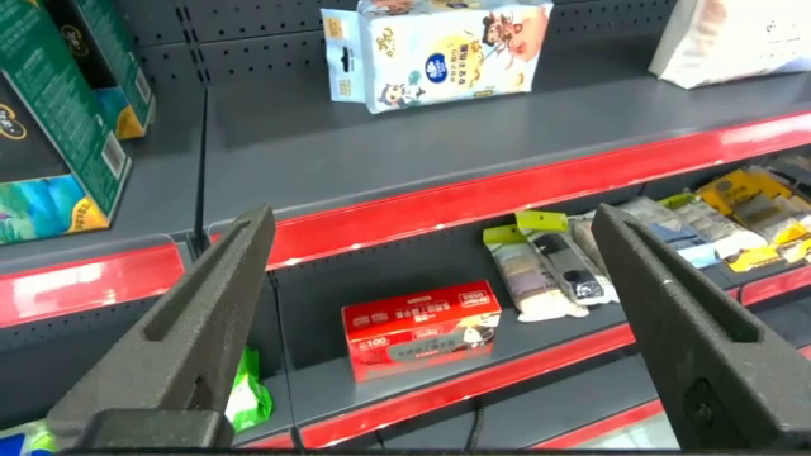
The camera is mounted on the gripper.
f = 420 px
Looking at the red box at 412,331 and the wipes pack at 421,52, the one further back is the red box.
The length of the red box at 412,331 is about 0.231 metres.
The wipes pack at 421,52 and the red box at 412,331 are 0.378 metres apart.
